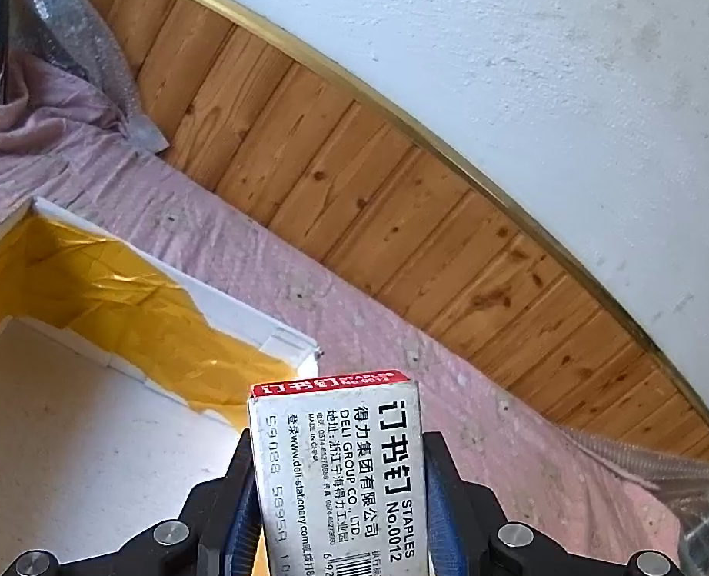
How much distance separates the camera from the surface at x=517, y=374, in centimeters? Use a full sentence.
Measured from the camera, the surface at x=517, y=374 is 71.9 cm away.
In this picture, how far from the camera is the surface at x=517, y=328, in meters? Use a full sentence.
Measured from the camera, the surface at x=517, y=328 is 0.679 m away.
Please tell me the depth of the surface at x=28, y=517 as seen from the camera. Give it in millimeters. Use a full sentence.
Seen from the camera, the surface at x=28, y=517 lies at a depth of 215 mm.
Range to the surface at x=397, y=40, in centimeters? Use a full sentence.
Looking through the camera, the surface at x=397, y=40 is about 51.1 cm away.
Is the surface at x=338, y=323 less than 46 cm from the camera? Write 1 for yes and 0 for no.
0
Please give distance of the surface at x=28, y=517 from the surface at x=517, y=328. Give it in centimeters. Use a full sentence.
distance from the surface at x=28, y=517 to the surface at x=517, y=328 is roughly 64.7 cm
